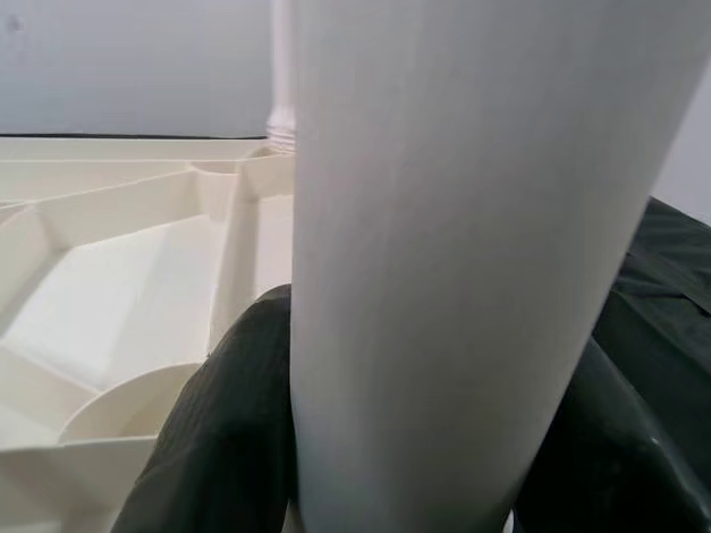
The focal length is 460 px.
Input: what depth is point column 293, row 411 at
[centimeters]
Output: about 6 centimeters
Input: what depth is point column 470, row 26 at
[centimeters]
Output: about 4 centimeters
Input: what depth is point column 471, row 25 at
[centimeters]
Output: about 4 centimeters
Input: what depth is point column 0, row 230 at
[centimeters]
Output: about 24 centimeters
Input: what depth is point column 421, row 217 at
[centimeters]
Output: about 5 centimeters
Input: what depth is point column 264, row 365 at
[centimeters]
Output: about 6 centimeters
